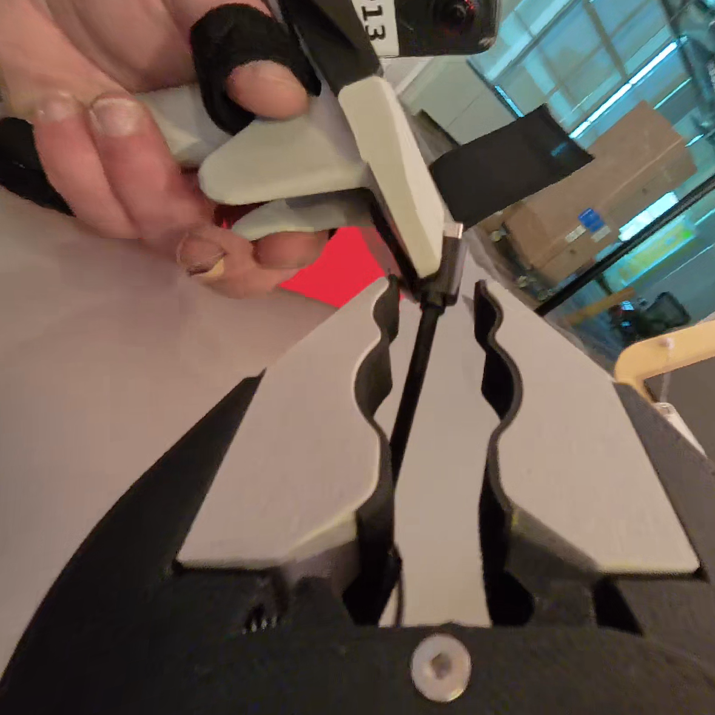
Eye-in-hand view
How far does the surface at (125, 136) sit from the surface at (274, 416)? Estimated: 115 mm.
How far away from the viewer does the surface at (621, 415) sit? Approximately 80 mm.
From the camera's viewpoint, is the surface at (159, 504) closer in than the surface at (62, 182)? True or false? True
